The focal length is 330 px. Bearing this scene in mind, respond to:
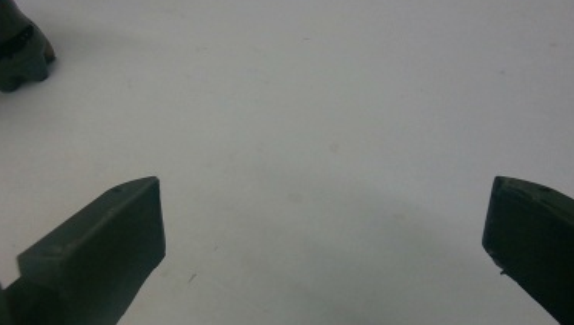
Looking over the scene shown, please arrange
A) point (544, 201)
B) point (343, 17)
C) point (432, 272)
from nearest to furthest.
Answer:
point (544, 201) < point (432, 272) < point (343, 17)

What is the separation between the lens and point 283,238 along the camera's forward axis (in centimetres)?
17.7

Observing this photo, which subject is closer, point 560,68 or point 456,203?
point 456,203

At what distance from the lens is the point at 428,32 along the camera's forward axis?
265mm

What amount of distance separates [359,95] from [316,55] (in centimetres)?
5.5

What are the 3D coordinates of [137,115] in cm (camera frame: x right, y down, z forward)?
(-10.9, -3.4, 24.4)

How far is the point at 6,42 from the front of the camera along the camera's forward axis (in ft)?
0.806

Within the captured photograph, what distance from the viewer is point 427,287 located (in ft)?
0.511

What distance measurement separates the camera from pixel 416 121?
0.701 ft

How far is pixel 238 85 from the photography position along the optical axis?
252 millimetres

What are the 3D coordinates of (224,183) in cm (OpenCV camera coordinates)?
(-3.8, 1.3, 20.2)

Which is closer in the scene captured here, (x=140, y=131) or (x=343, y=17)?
(x=140, y=131)

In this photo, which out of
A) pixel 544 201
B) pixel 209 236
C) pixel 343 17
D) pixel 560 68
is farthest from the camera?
pixel 343 17

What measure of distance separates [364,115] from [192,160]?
116 mm

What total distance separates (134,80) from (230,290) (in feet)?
0.629

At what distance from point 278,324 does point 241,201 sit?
7.0cm

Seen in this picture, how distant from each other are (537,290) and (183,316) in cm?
14.4

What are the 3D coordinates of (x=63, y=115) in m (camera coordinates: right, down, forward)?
(-0.169, -0.035, 0.253)

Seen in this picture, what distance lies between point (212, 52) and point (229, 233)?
6.51 inches

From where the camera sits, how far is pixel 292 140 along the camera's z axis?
21.6 cm

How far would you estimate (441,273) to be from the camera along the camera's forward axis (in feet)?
0.520

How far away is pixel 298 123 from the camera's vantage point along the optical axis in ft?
0.734
